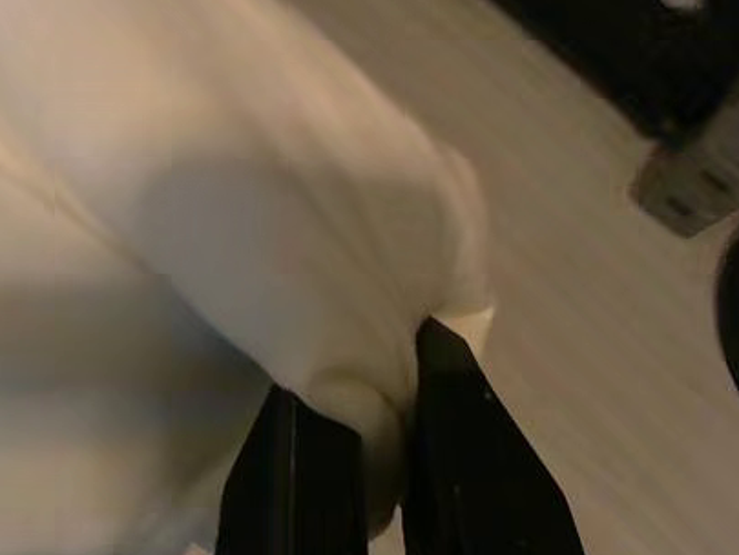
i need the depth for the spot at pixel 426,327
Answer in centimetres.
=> I'd estimate 7.8 centimetres.
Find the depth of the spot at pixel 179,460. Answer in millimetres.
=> The camera is 94 millimetres from the spot at pixel 179,460.
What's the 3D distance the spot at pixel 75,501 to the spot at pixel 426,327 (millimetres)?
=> I'd say 54 millimetres.
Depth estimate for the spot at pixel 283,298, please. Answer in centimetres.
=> The camera is 8.4 centimetres from the spot at pixel 283,298.
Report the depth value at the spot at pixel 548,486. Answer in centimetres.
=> Estimated at 7.7 centimetres.
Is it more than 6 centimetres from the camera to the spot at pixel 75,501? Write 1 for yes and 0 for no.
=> 1
